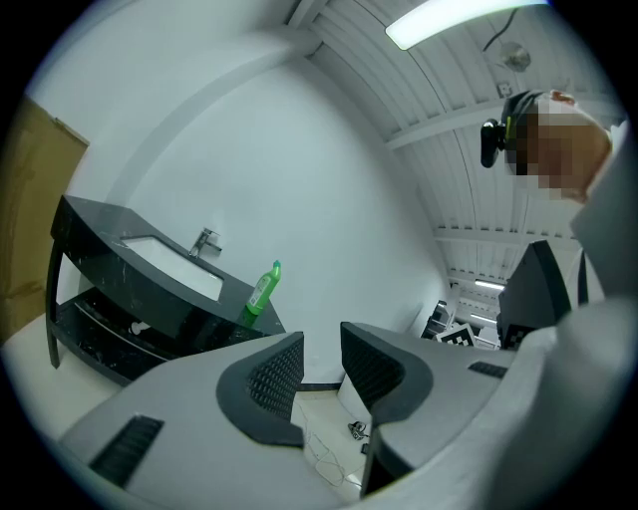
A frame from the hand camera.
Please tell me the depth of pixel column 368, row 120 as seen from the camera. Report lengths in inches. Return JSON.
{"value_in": 48.1}
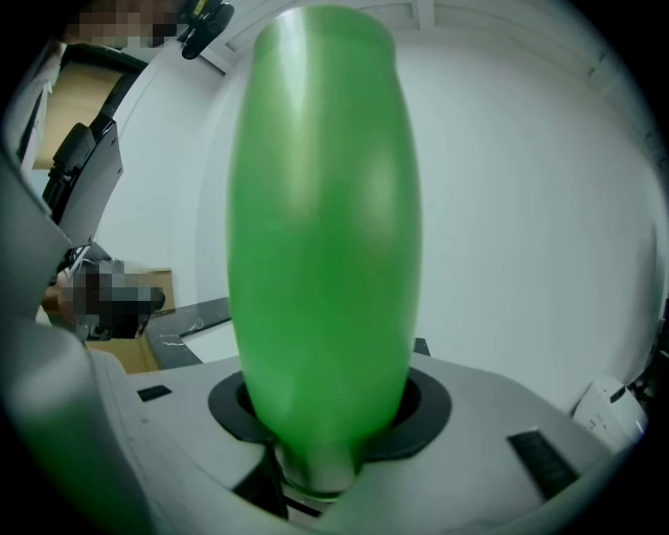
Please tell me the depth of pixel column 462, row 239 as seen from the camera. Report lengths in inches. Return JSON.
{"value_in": 16.5}
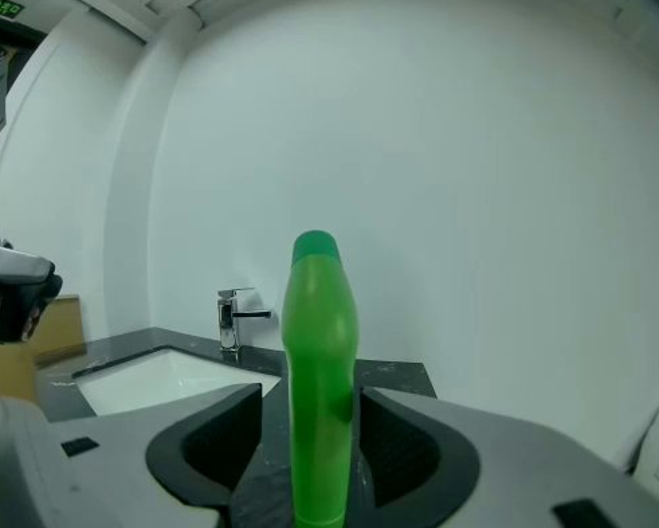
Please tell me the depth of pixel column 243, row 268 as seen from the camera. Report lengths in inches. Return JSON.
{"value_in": 21.8}
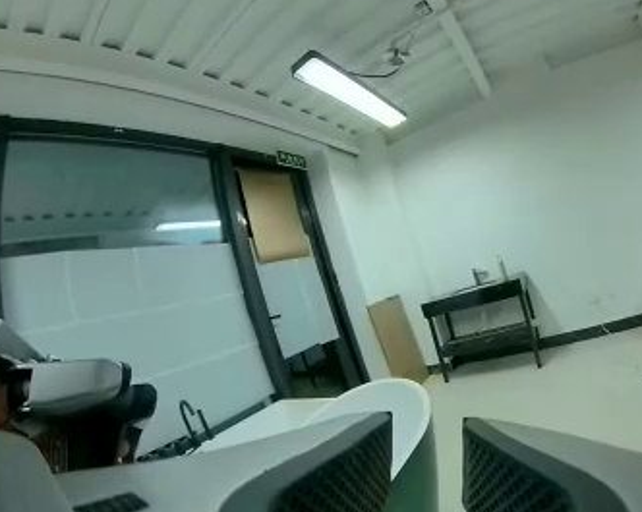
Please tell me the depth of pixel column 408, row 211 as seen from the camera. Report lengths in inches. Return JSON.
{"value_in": 124.7}
